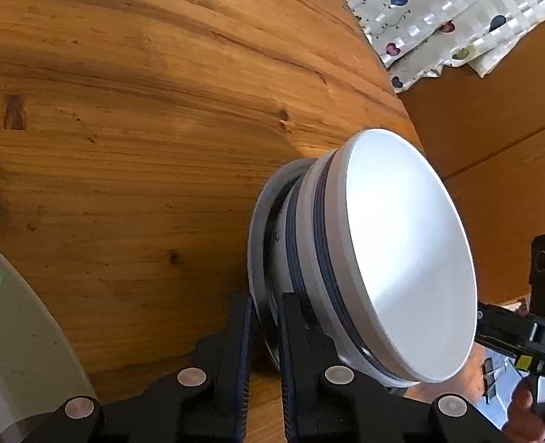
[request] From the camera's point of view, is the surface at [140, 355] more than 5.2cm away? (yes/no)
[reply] yes
